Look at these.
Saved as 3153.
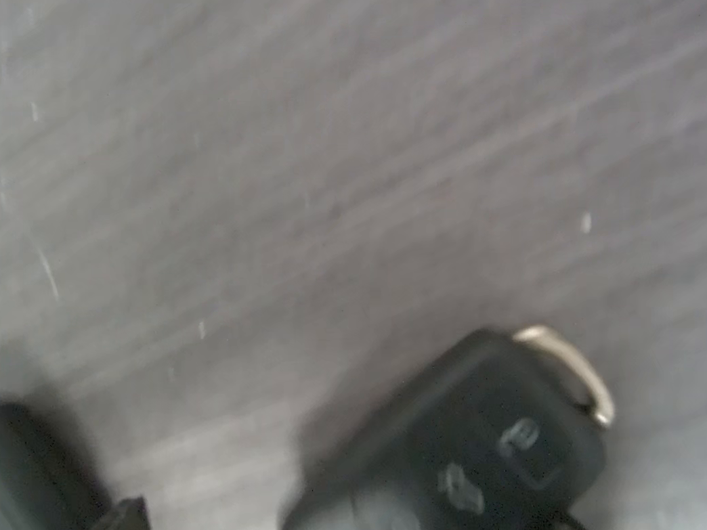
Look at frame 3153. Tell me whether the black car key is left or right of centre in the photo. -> Right
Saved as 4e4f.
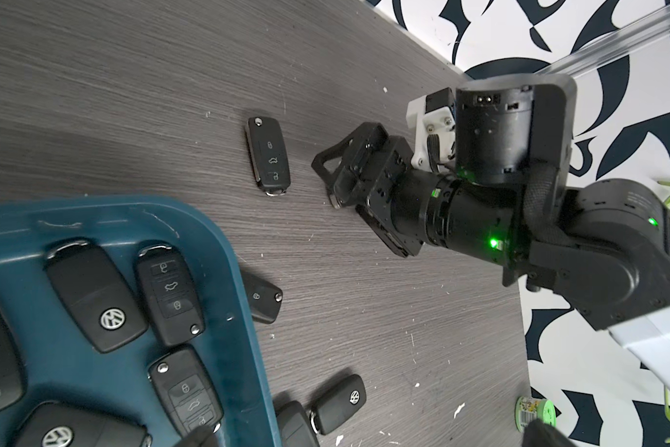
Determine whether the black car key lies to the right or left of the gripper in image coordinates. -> Left
